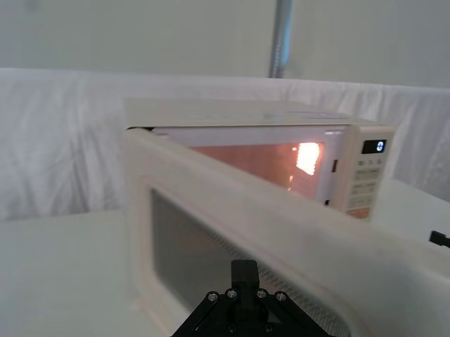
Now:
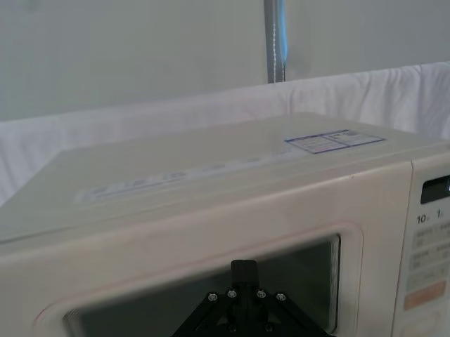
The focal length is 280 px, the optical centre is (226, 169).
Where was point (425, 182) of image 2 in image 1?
[365, 141]
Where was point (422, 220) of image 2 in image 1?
[360, 164]
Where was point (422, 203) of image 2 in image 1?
[361, 153]
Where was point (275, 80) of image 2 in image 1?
[275, 76]
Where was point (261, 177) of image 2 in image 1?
[276, 121]
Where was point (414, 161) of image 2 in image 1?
[360, 127]
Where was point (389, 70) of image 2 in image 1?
[360, 85]
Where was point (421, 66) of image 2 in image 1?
[384, 86]
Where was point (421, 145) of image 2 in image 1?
[366, 122]
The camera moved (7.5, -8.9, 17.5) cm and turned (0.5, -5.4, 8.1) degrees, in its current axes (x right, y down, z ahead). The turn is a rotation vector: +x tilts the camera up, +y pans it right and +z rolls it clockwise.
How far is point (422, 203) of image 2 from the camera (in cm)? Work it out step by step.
In image 1: (361, 153)
Lens distortion: small
With the camera's turn undone = (361, 153) rotated by (-0.5, 5.4, -8.1) degrees = (391, 133)
Parallax in y = 133 - 203 = -70 px
Pixels from centre = 133 - 169 = -36 px
Depth = (focal length * move down - pixels from centre * move ahead) / parallax = (280 * (-8.9) - (-36) * 17.5) / (-70) = (-2492 - (-630)) / (-70) = -1862 / (-70) = 26.6 cm
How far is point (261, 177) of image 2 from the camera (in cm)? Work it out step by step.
In image 1: (276, 121)
Lens distortion: small
With the camera's turn undone = (276, 121) rotated by (-0.5, 5.4, -8.1) degrees = (296, 114)
Parallax in y = 114 - 177 = -63 px
Pixels from centre = 114 - 169 = -55 px
Depth = (focal length * move down - pixels from centre * move ahead) / parallax = (280 * (-8.9) - (-55) * 17.5) / (-63) = (-2492 - (-962.5)) / (-63) = -1529.5 / (-63) = 24.3 cm
